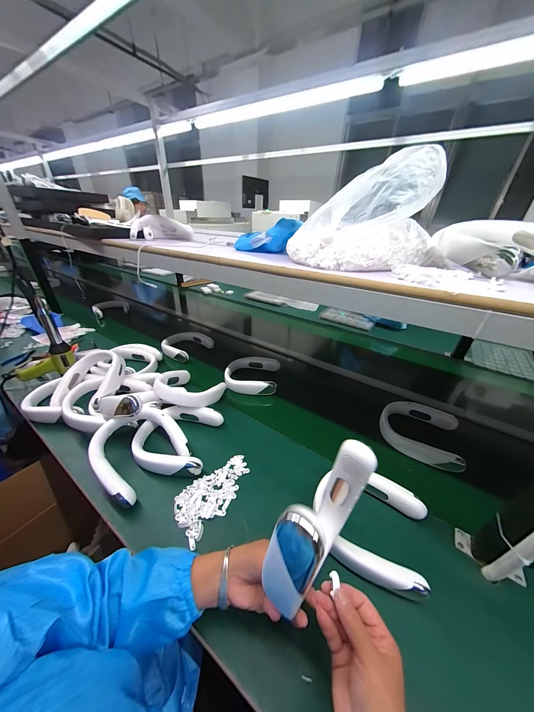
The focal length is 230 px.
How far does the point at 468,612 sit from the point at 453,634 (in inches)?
1.83

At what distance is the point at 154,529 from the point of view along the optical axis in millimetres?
442

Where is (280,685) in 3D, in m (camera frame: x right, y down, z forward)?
(0.018, 0.441, 0.304)

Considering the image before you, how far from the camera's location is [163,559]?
12.83 inches

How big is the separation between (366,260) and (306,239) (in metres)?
0.14

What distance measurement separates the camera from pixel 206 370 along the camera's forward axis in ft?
3.05

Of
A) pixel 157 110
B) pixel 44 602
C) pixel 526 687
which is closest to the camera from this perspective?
pixel 44 602

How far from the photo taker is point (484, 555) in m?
0.43

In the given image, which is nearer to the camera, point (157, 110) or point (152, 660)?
point (152, 660)

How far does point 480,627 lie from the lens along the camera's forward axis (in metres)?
0.37

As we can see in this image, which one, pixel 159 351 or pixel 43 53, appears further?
pixel 159 351

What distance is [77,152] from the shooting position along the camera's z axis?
5.465 ft

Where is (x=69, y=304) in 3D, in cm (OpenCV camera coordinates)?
(-134.1, -34.7, 153.9)

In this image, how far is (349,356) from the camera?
1.84 m

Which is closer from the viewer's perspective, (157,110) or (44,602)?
(44,602)

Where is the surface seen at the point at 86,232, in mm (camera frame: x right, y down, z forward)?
(-574, -392, 721)

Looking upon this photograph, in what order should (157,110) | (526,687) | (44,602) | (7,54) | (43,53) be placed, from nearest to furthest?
(44,602)
(526,687)
(43,53)
(7,54)
(157,110)

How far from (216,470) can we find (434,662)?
1.579 ft

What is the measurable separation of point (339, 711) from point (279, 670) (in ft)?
0.43

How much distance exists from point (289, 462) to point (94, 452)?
1.482ft

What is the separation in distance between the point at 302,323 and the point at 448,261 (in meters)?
1.12

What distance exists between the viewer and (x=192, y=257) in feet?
1.84

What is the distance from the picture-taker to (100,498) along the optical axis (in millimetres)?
478
